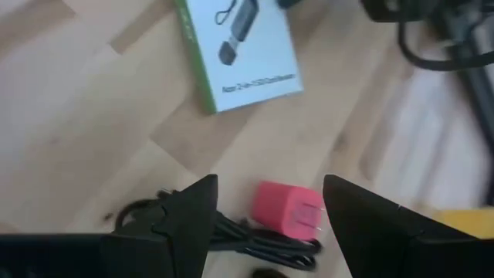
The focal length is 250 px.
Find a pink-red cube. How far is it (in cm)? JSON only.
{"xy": [287, 209], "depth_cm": 16.3}
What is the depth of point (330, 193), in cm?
9.9
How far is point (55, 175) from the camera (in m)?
0.127
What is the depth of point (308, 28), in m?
0.224
